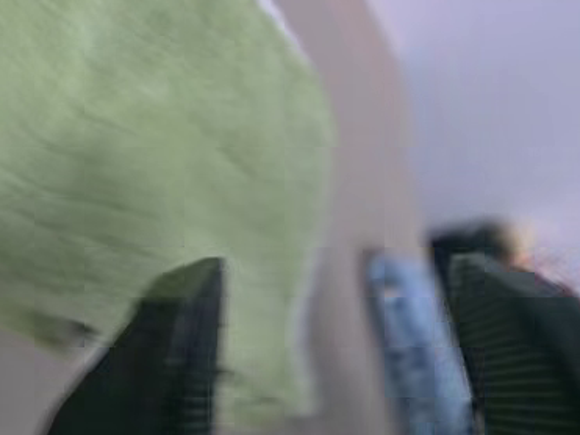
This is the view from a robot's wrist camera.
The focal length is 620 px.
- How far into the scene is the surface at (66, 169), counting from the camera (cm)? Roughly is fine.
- Approx. 15 cm.
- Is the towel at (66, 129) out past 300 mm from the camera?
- No.
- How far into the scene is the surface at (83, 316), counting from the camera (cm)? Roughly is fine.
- Approx. 15 cm.
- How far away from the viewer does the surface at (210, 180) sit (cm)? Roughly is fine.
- Approx. 20 cm.
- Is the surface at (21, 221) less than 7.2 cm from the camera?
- No.
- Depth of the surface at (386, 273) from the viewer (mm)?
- Approx. 449 mm.
